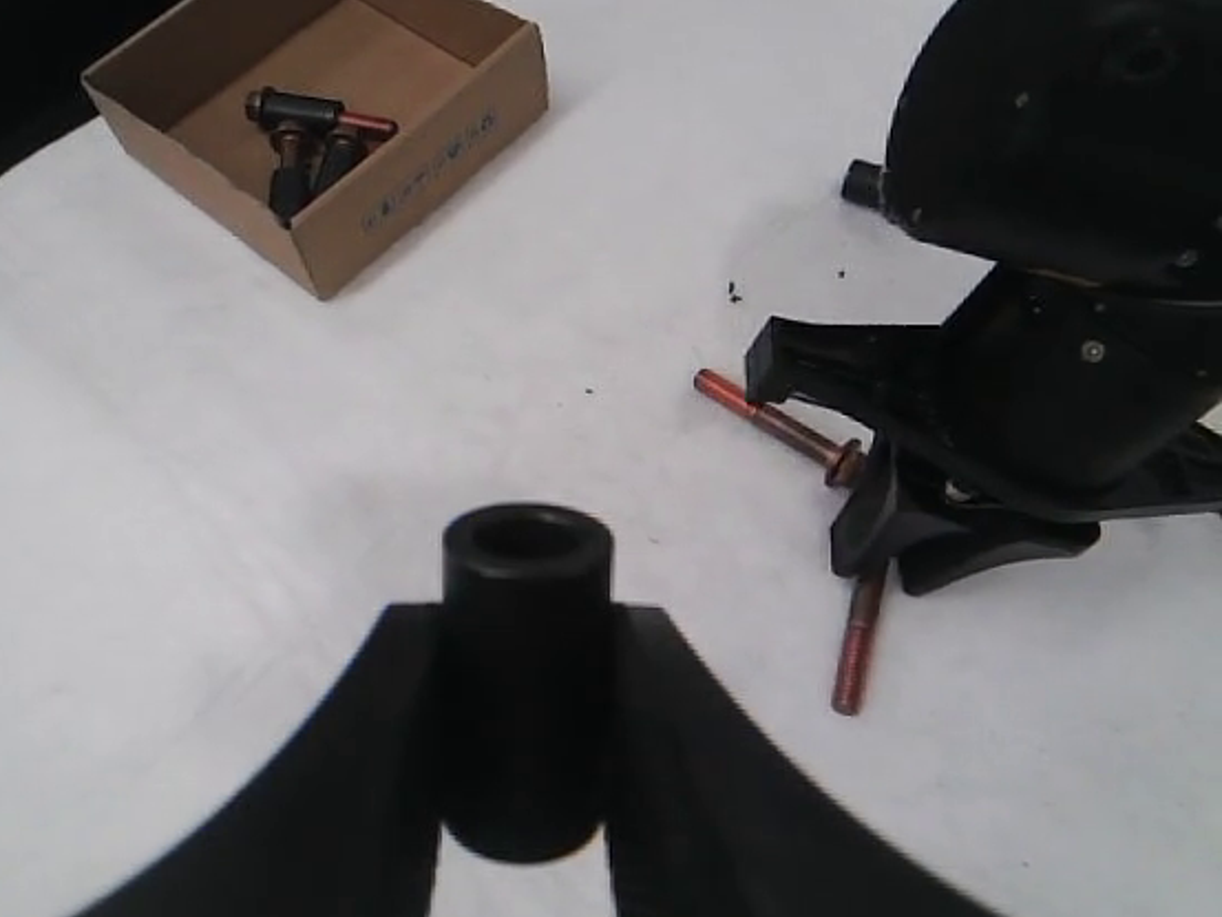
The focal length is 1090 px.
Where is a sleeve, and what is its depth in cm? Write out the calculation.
Position in the image: (529, 725)
Edge pixels: (523, 504), (523, 862)
Apparent size = 862 - 504 = 358 px
Actual size ≈ 3.6 cm
Depth = focal length · actual size / apparent size = 1090 · 3.6 / 358 = 11.0 cm
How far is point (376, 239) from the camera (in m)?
0.478
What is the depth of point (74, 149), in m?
0.545
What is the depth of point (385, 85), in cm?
54.5
